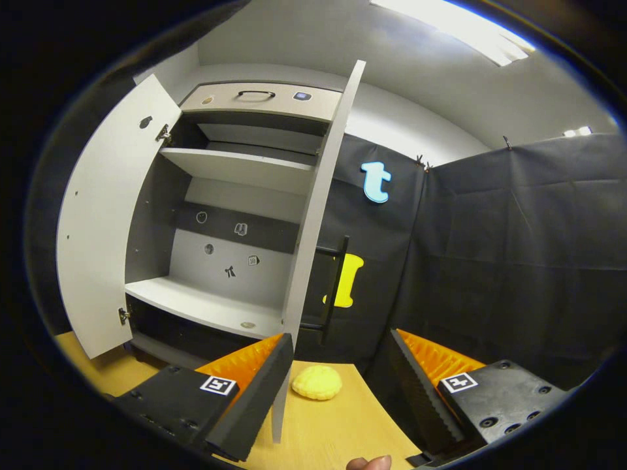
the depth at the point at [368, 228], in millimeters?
1106 millimeters
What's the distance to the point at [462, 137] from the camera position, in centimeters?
168.7 centimeters
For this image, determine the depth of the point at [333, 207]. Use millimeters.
1075 millimeters
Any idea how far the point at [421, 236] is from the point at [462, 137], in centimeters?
175.2 centimeters
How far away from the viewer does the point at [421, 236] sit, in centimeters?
109.1 centimeters
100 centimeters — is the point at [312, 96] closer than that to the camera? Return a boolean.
True
